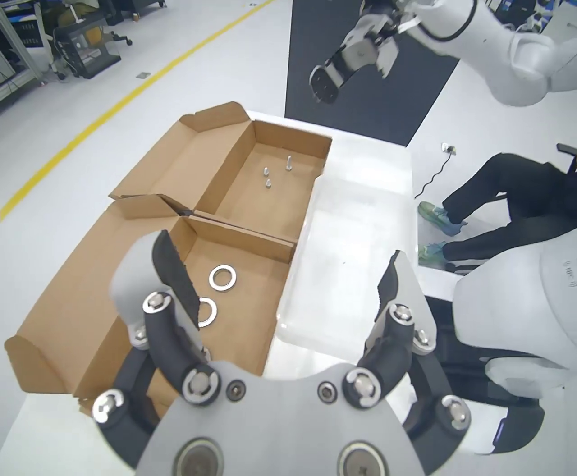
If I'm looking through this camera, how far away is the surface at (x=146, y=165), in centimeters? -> 55.3 cm
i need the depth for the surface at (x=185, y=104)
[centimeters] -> 186.8 cm
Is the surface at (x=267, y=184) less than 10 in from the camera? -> no
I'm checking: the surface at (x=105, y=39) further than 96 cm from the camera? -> yes
